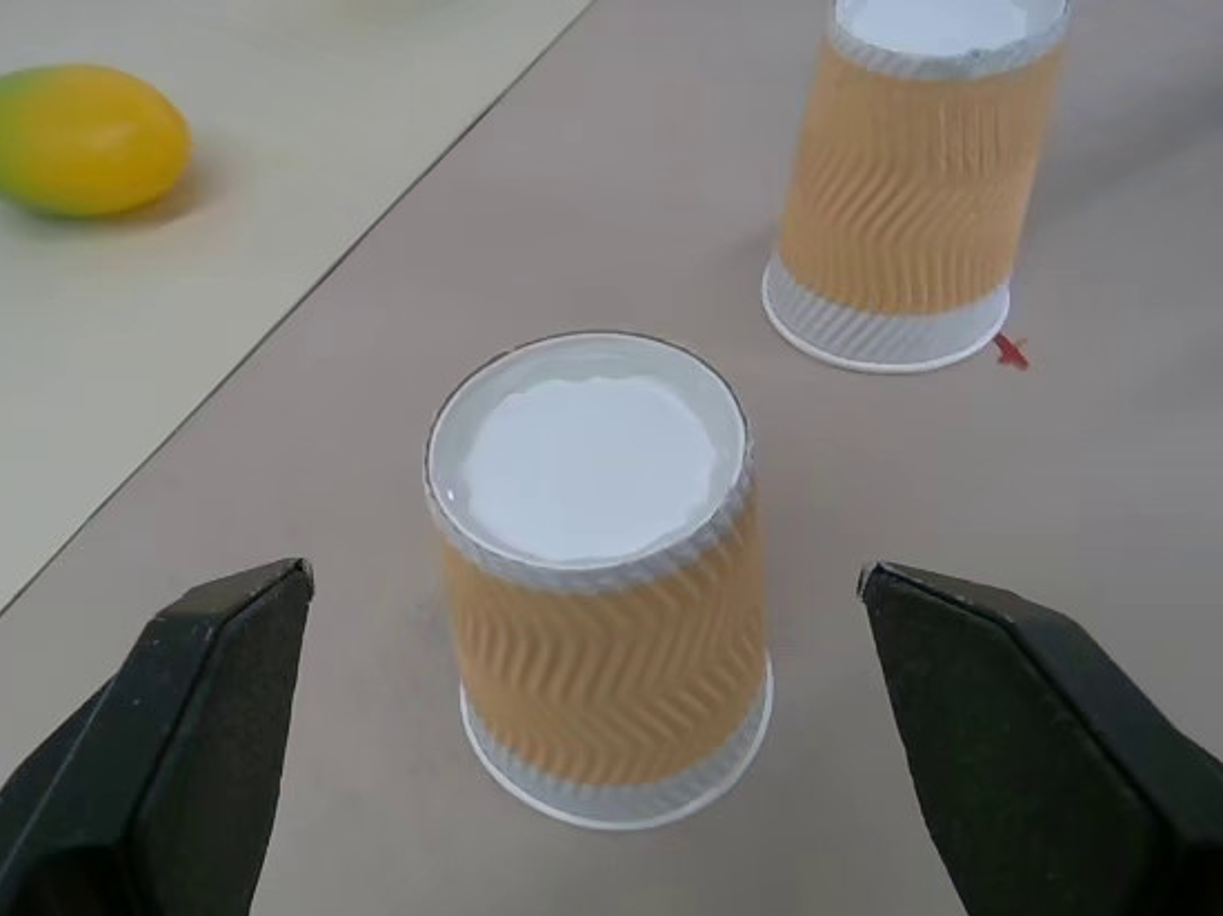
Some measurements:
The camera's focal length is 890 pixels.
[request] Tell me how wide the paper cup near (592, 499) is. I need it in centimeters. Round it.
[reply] 6
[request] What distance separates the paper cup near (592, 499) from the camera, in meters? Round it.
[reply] 0.14
